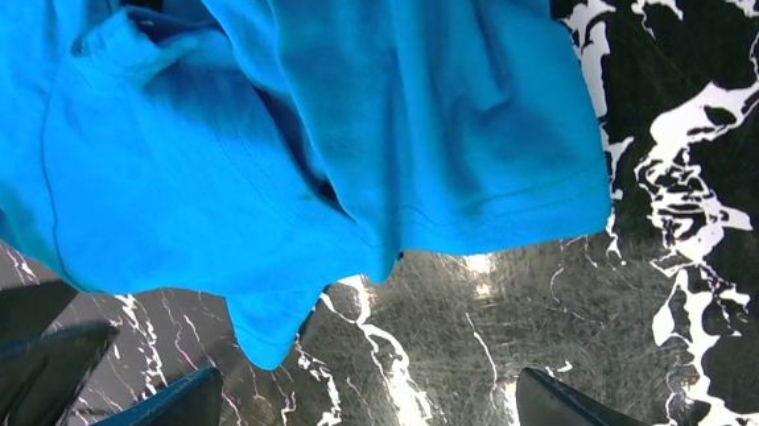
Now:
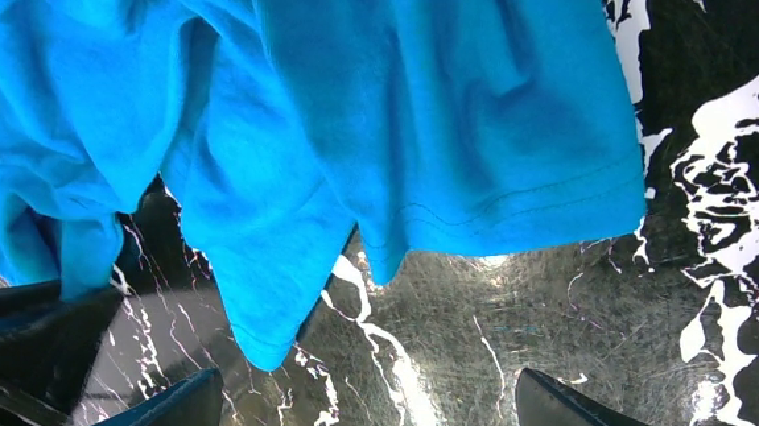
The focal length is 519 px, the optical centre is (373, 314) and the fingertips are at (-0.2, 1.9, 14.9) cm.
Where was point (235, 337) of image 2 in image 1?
[238, 341]
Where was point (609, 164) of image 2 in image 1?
[578, 170]
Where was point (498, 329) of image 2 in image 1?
[489, 323]
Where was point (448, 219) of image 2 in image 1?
[437, 220]
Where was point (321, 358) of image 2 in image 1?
[323, 360]
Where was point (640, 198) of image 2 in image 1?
[607, 199]
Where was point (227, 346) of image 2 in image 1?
[232, 353]
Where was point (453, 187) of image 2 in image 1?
[442, 192]
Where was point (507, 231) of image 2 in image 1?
[490, 232]
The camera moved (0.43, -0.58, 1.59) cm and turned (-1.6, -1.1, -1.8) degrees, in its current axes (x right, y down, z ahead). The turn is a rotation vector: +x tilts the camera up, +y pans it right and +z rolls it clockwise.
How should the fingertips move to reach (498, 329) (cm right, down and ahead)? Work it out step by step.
In image 1: (489, 323)
Lens distortion: small, but the point shifts too little to triangulate reliably
Estimated depth ≈ 19.1 cm
Right of the camera = (x - centre x) * depth / focal length = (498 - 373) * 19.1 / 519 = 4.6 cm
Down from the camera = (y - centre y) * depth / focal length = (329 - 314) * 19.1 / 519 = 0.6 cm
Offset = (right, down, depth) - fingertips = (4.6, 0.6, 19.1) - (-0.2, 1.9, 14.9) = (4.8, -1.3, 4.2) cm
Between the fingers? no
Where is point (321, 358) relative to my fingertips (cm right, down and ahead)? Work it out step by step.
In image 1: (323, 360)
Lens distortion: small
With the camera's turn undone = (323, 360) rotated by (1.6, 1.1, 1.8) degrees = (332, 344)
Parallax in y = 344 - 358 = -14 px
Pixels from centre = 344 - 314 = 30 px
Depth = (focal length * move down - pixels from centre * move ahead) / parallax = (519 * (-0.58) - 30 * 1.59) / (-14) = (-301.02 - 47.7) / (-14) = -348.72 / (-14) = 24.9 cm
Right of the camera = (x - centre x) * depth / focal length = (321 - 373) * 24.9 / 519 = -2.5 cm
Down from the camera = (y - centre y) * depth / focal length = (358 - 314) * 24.9 / 519 = 2.1 cm
Offset = (right, down, depth) - fingertips = (-2.5, 2.1, 24.9) - (-0.2, 1.9, 14.9) = (-2.3, 0.2, 10.0) cm
Between the fingers? no
